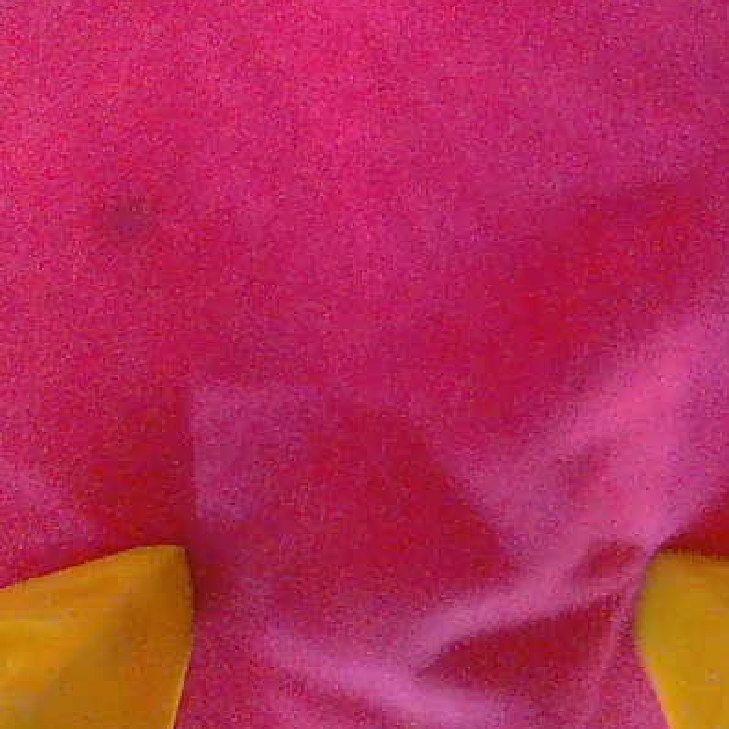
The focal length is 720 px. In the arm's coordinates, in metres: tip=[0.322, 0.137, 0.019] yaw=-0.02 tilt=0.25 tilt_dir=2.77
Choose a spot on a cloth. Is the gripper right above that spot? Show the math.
Cloth: pixel (421, 248)
Spot straight below the gripper: (421, 578)
Gap right in the picture ≈ 0.000 m
Gap up in the picture ≈ 0.045 m
Picture right, in the arm's axes = (cos(yaw), sin(yaw)) = (cos(-0.02), sin(-0.02)) = (1.000, -0.020)
Picture up, in the arm's axes = (-sin(yaw), cos(yaw)) = (0.020, 1.000)
Move = gap right · picture right + gap up · picture up = 0.000 · (1.000, -0.020) + 0.045 · (0.020, 1.000) = (0.001, 0.045) m
Goal = tip + move = (0.322, 0.137) + (0.001, 0.045) = (0.323, 0.182) m
Distance to move = √(0.001² + 0.045²) = 0.045 m
Lined up (within 0.02 m)? 0.045 ≥ 0.02, so no
